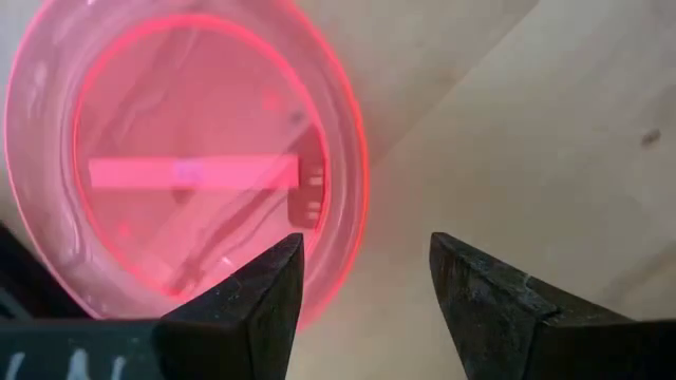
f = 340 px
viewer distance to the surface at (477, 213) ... 4.9in.
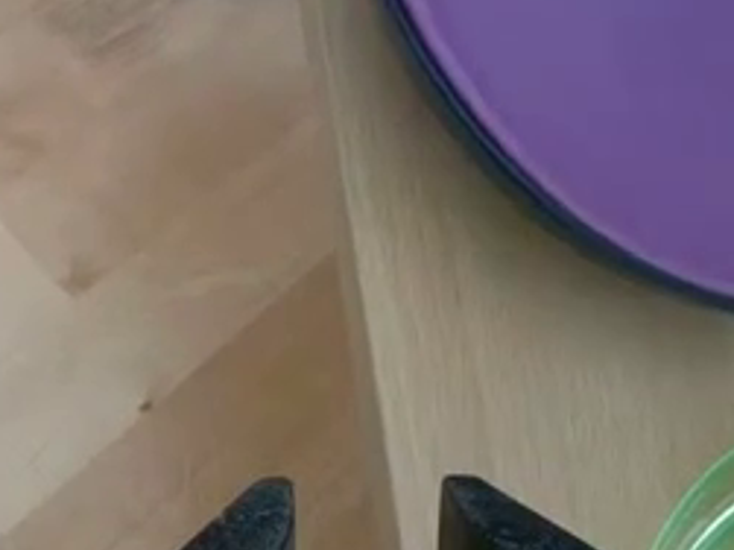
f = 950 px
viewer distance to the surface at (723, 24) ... 10.0in.
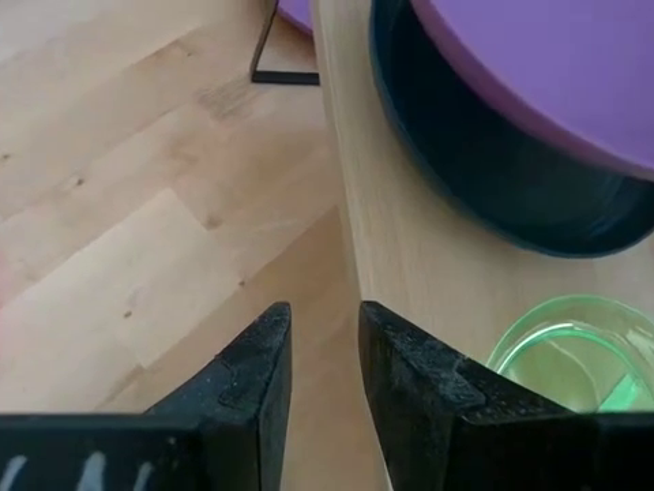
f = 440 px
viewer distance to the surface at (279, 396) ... 3.0in.
